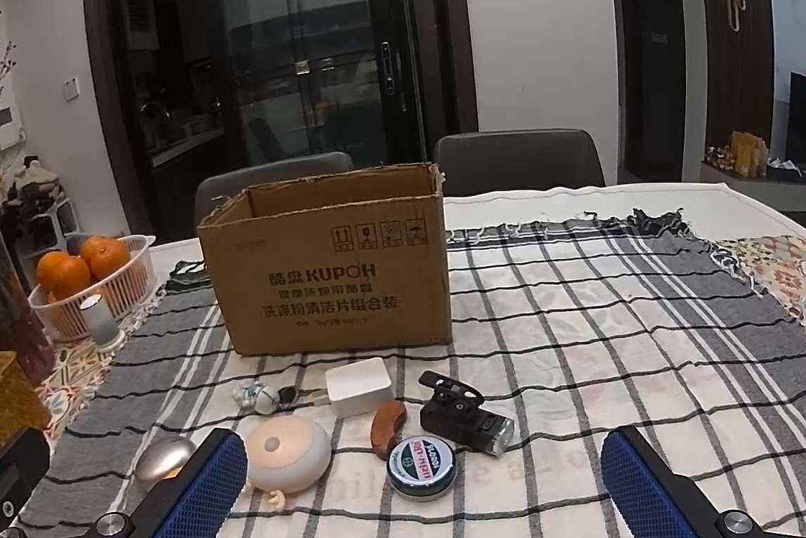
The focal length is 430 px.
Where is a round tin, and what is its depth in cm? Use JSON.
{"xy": [421, 466], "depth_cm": 28.7}
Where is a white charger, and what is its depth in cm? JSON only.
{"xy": [359, 386], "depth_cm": 36.0}
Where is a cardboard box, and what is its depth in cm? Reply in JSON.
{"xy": [320, 263], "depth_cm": 38.1}
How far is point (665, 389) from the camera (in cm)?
33.7
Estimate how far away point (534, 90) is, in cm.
147.0
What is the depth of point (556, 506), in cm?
26.3
